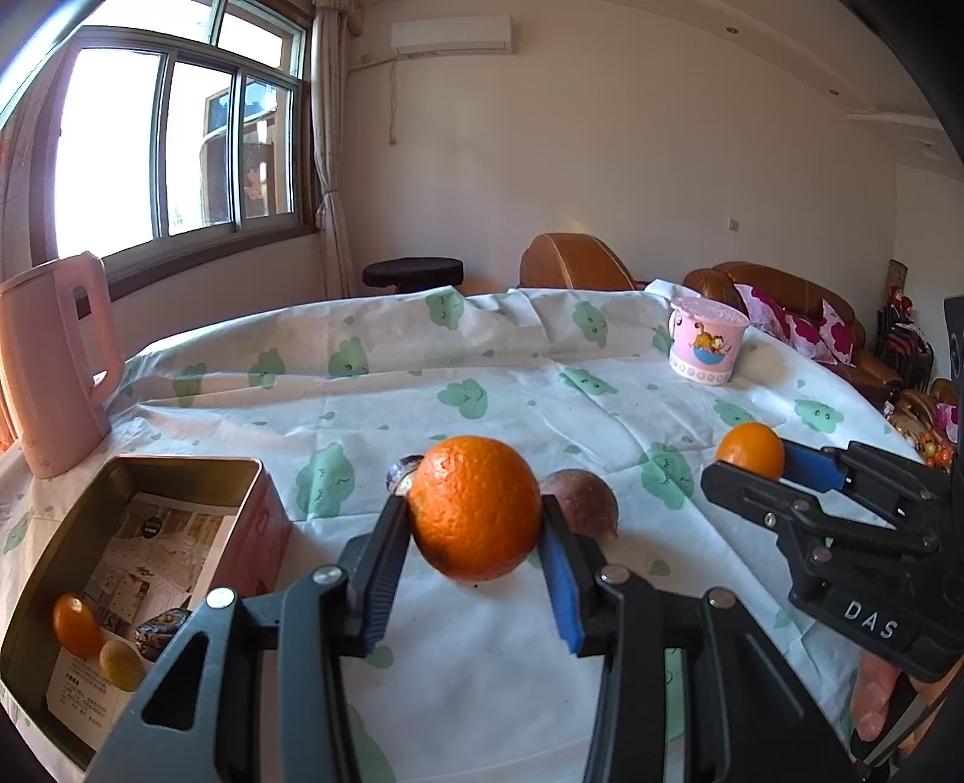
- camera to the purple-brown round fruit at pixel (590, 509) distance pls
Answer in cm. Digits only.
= 16.3
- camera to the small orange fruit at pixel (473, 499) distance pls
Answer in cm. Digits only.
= 9.7
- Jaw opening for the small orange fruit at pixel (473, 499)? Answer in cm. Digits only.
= 3.8
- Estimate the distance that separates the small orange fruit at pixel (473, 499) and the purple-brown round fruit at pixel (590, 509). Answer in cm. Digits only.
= 8.9
